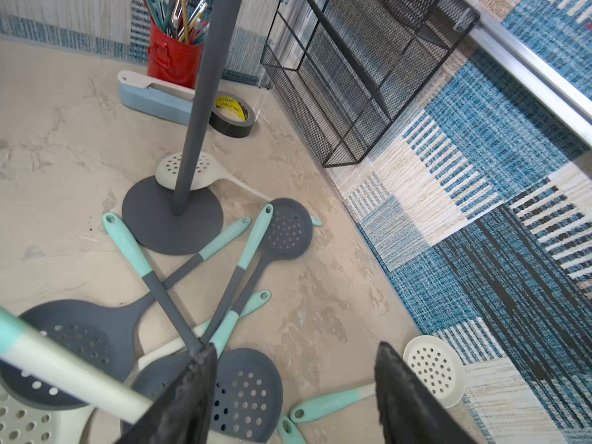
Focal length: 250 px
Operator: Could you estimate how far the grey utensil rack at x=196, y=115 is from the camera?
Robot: 10.2 inches.
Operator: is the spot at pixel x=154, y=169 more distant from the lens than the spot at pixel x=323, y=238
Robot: nope
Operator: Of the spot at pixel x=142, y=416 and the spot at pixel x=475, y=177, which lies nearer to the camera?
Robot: The spot at pixel x=142, y=416, I think.
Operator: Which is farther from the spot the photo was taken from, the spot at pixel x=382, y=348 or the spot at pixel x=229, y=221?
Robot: My answer is the spot at pixel x=229, y=221.
